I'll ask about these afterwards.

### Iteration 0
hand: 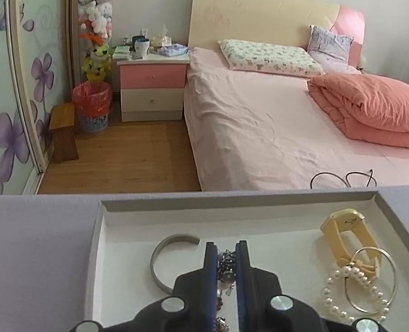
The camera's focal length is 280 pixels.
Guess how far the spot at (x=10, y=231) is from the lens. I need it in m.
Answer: Measured from the camera, the spot at (x=10, y=231) is 0.24 metres away.

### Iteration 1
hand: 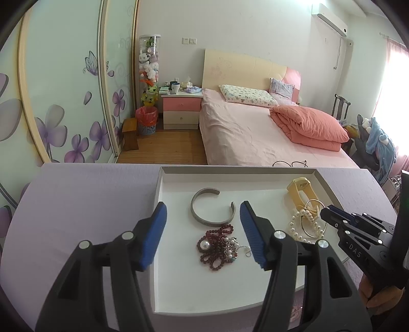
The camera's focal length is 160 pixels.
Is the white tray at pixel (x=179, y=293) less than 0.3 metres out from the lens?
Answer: Yes.
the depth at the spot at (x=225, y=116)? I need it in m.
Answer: The spot at (x=225, y=116) sits 1.28 metres from the camera.
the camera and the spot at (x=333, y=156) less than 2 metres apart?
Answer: Yes.
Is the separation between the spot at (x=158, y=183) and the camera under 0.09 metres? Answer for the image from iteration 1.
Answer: No.
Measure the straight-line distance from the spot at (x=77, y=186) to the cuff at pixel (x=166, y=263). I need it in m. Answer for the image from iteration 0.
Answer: A straight line from the spot at (x=77, y=186) to the cuff at pixel (x=166, y=263) would be 1.29 metres long.
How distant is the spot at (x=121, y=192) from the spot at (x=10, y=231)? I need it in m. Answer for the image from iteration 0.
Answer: Measured in 3D, the distance from the spot at (x=10, y=231) to the spot at (x=121, y=192) is 1.14 metres.
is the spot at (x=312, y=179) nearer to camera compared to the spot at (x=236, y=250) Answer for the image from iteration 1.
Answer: No.
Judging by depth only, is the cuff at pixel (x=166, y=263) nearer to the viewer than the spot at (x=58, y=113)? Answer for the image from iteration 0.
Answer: Yes.
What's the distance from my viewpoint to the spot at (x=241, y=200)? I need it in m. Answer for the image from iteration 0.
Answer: The spot at (x=241, y=200) sits 0.28 metres from the camera.
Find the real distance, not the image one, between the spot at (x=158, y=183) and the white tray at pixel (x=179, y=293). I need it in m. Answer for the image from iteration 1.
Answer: The Euclidean distance from the spot at (x=158, y=183) to the white tray at pixel (x=179, y=293) measures 0.16 metres.
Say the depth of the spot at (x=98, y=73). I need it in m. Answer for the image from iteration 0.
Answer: From the lens, the spot at (x=98, y=73) is about 1.77 metres away.
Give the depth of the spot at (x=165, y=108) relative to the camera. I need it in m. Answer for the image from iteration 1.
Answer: From where the picture was taken, the spot at (x=165, y=108) is about 1.70 metres away.
